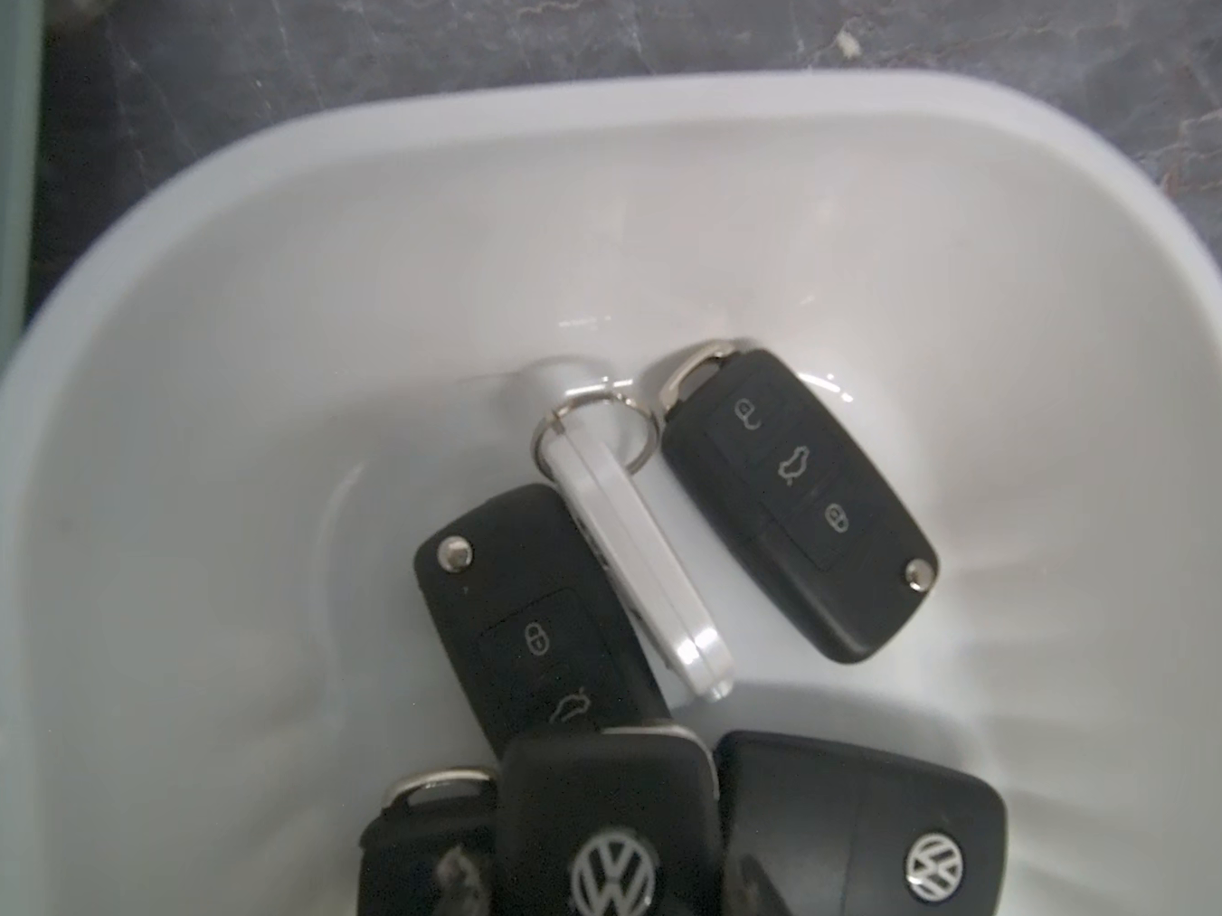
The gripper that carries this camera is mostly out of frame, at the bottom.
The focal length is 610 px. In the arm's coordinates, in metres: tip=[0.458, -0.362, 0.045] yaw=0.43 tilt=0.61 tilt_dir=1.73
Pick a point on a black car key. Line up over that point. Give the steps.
Black car key: at (608, 884)
Where the gripper would land: (606, 884)
Offset right in the picture: about -0.002 m
Offset up in the picture: about 0.005 m
Picture right, in the arm's axes = (cos(yaw), sin(yaw)) = (cos(0.43), sin(0.43)) = (0.909, 0.417)
Picture up, in the arm's axes = (-sin(yaw), cos(yaw)) = (-0.417, 0.909)
Move = offset right * picture right + offset up * picture up = -0.002 * (0.909, 0.417) + 0.005 * (-0.417, 0.909) = (-0.004, 0.004) m
Goal = tip + move = (0.458, -0.362) + (-0.004, 0.004) = (0.454, -0.358) m
Length of the move = sqrt((-0.004)^2 + 0.004^2) = 0.006 m
Lined up before the move (within 0.02 m)? 0.006 < 0.02, so yes
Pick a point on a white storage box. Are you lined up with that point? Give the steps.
White storage box: at (591, 102)
Where the gripper would land: (606, 884)
Offset right in the picture: about -0.006 m
Offset up in the picture: about 0.100 m
Picture right, in the arm's axes = (cos(yaw), sin(yaw)) = (cos(0.43), sin(0.43)) = (0.909, 0.417)
Picture up, in the arm's axes = (-sin(yaw), cos(yaw)) = (-0.417, 0.909)
Move = offset right * picture right + offset up * picture up = -0.006 * (0.909, 0.417) + 0.100 * (-0.417, 0.909) = (-0.047, 0.088) m
Goal = tip + move = (0.458, -0.362) + (-0.047, 0.088) = (0.411, -0.274) m
Length of the move = sqrt((-0.047)^2 + 0.088^2) = 0.100 m
Lined up (within 0.02 m)? 0.100 >= 0.02, so no
